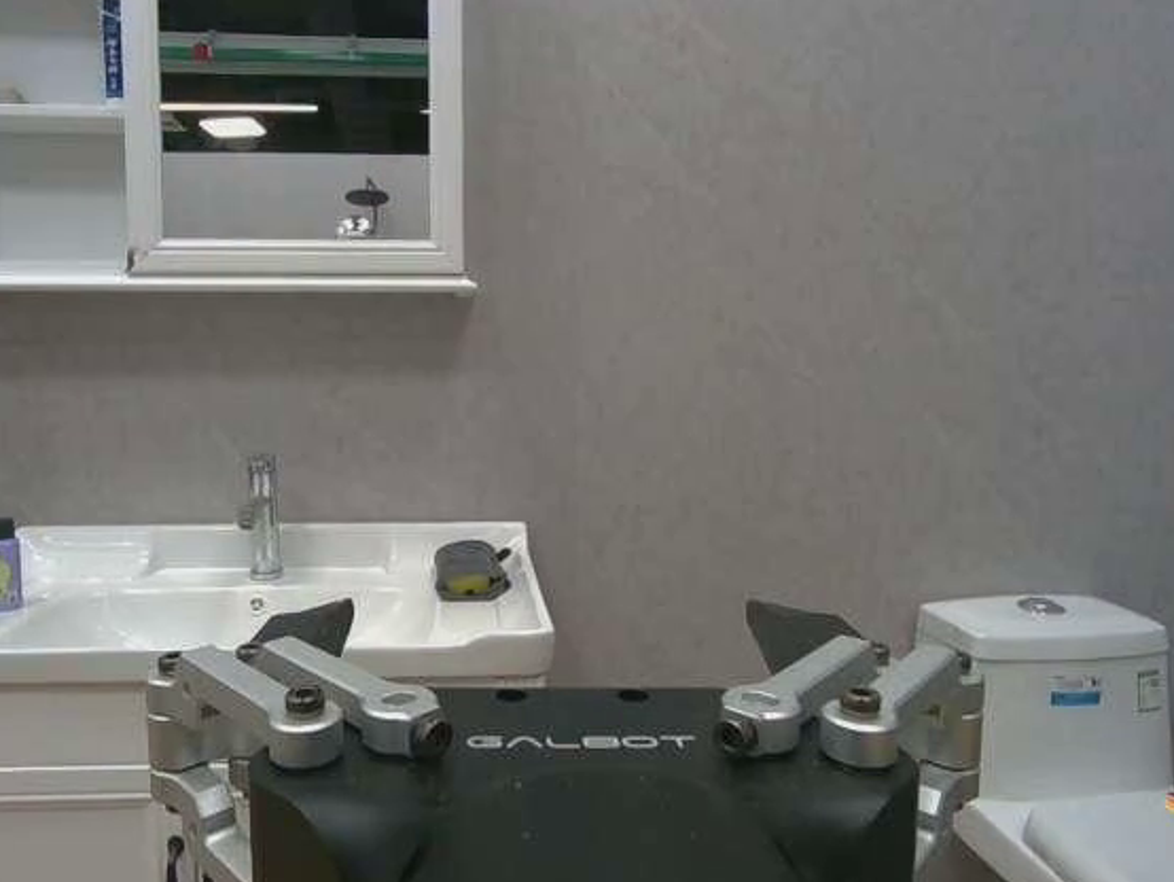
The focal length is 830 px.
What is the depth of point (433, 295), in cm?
133.3
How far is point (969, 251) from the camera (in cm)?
138.4
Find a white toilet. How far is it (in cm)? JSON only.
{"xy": [1035, 700], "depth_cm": 126.2}
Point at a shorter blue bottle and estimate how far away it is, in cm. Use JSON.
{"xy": [3, 565], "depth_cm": 109.0}
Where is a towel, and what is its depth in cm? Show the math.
Position in the image: (469, 569)
Edges: (433, 570), (505, 570)
Span in the image = 505 - 433 = 72 px
Real span ≈ 10.5 cm
Depth = focal length · real span / span in the image = 830 · 10.5 / 72 = 121.0 cm
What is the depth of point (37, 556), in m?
1.27
